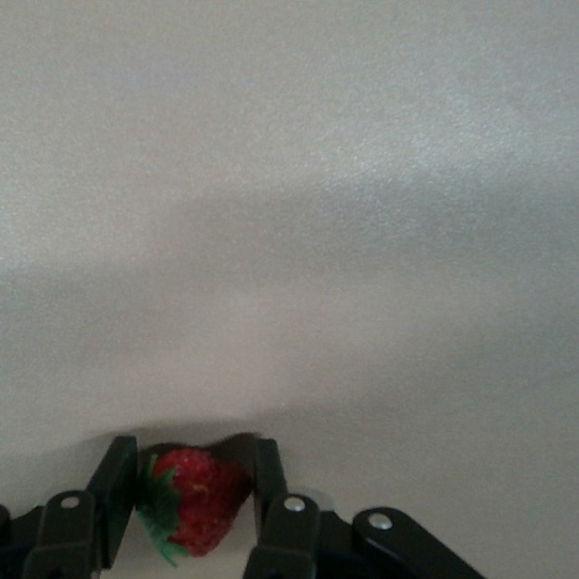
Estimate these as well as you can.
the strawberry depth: 0.135 m
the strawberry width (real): 0.030 m
